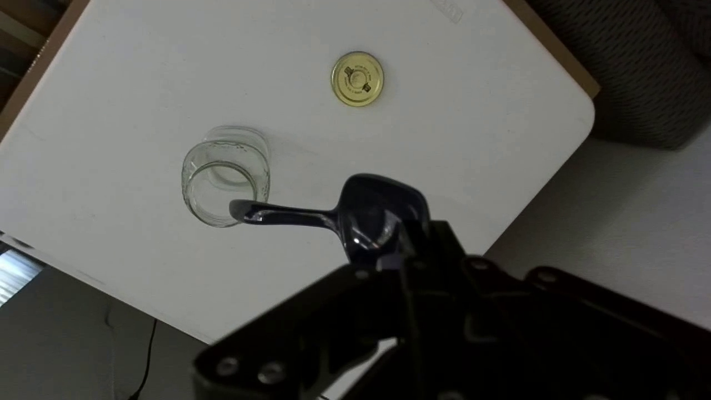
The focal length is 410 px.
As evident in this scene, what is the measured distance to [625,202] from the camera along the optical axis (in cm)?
75.5

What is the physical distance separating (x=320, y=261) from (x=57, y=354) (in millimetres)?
732

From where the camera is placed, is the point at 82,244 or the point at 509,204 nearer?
the point at 82,244

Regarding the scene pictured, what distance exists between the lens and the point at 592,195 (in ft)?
2.691

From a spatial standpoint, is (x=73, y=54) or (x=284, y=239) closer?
(x=73, y=54)

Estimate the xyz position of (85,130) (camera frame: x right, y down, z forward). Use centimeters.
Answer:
(-31.8, -8.5, 48.2)

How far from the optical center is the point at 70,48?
0.453 m

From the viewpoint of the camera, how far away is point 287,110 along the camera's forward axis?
0.513 meters

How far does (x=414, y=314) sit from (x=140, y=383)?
42.62 inches

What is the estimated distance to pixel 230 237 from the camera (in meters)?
0.554

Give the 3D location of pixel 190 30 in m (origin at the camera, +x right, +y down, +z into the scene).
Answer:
(-0.189, -0.196, 0.467)

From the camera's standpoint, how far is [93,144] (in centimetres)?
48.8

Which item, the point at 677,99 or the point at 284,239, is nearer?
the point at 284,239

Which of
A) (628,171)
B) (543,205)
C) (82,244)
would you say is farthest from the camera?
(543,205)

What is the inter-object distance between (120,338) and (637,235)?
3.723 feet

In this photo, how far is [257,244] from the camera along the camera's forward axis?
56.3cm

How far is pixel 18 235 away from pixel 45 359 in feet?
1.790

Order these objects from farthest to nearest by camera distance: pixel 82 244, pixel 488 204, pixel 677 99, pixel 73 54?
pixel 677 99 > pixel 488 204 > pixel 82 244 > pixel 73 54

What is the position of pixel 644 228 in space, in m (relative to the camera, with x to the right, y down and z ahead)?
(0.497, 0.045, 0.703)

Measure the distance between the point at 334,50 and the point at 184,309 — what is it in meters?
0.409

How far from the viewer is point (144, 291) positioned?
1.837ft

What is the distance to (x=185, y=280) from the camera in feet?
1.848

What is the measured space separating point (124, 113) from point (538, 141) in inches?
21.74
